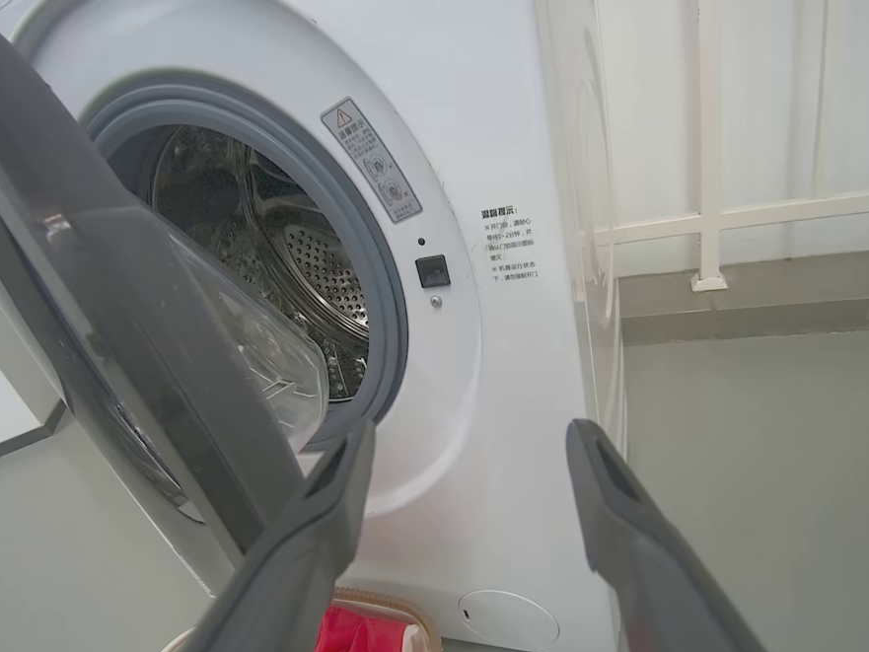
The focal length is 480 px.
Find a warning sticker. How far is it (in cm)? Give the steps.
Location: (343, 119)
Opposite edges: (335, 107), (410, 215)
Apparent size = √((410 - 335)² + (215 - 107)²) = 131 px
Physical size ≈ 7.9 cm
Distance from the camera = focal length × physical size / apparent size = 480 × 7.9 / 131 = 28.9 cm
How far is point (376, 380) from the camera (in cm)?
38.6
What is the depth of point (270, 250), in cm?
69.4
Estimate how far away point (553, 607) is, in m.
0.435
